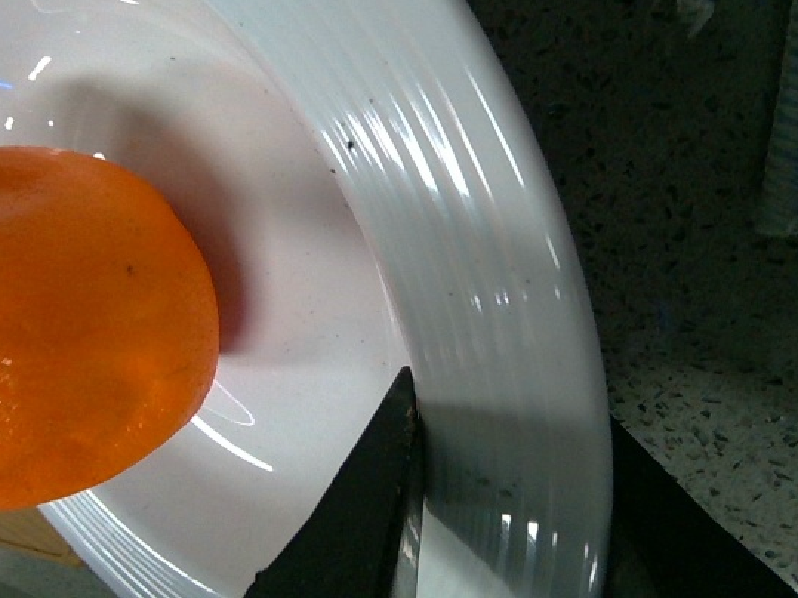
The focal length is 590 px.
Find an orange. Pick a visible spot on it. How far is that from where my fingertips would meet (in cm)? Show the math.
Where the fingertips would meet: at (470, 382), depth ≈ 10.0 cm
Orange: at (70, 333), depth ≈ 9.7 cm
Forward = object depth − fingertip depth = 9.7 − 10.0 = -0.3 cm
Right of the fingertips ≈ -6.7 cm
Down from the fingertips ≈ -0.8 cm
Straight-line distance = √(forward² + right² + down²) = √((-0.3)² + (-6.7)² + (-0.8)²) = 6.8 cm
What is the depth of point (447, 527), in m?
0.085
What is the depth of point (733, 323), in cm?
10.1
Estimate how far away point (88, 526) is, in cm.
17.8
